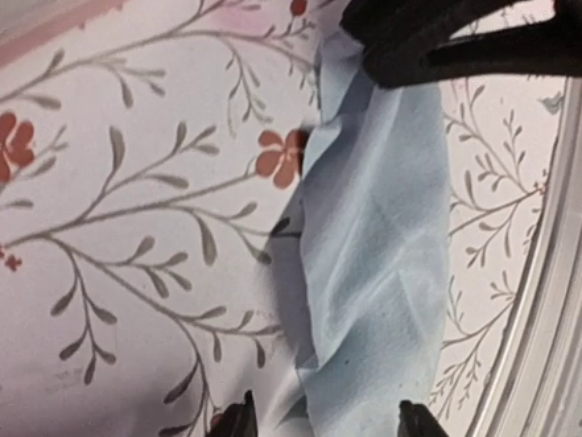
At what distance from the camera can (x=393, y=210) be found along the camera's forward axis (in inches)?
5.24

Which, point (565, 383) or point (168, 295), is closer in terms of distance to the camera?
point (168, 295)

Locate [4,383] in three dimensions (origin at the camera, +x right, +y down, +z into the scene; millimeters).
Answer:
(-69, 40, 89)

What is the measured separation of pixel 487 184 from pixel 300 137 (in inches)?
3.35

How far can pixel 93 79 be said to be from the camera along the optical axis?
0.331 feet

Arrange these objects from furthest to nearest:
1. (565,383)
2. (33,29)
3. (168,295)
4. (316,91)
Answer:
(565,383) > (316,91) > (168,295) > (33,29)

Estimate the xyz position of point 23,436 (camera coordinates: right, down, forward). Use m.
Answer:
(-0.067, 0.054, 0.090)

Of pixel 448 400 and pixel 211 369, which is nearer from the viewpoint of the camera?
pixel 211 369

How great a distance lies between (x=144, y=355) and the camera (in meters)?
0.106

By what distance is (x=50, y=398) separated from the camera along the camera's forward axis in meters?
0.094

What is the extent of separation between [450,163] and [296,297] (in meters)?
0.077

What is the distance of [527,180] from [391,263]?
9.5 cm

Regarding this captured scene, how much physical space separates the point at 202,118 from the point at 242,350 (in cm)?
6.2

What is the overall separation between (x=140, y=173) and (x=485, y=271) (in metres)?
0.131

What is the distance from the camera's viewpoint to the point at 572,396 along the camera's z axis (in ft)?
0.647

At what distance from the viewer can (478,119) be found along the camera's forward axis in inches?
6.49

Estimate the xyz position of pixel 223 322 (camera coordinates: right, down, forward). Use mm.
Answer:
(-18, 27, 116)

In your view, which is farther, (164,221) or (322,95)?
(322,95)

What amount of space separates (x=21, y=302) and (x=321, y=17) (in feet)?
0.385

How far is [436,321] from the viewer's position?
0.450ft

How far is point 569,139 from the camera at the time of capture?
0.200m

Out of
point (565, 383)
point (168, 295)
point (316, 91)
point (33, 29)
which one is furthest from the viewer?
point (565, 383)

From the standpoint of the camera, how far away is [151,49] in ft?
0.354
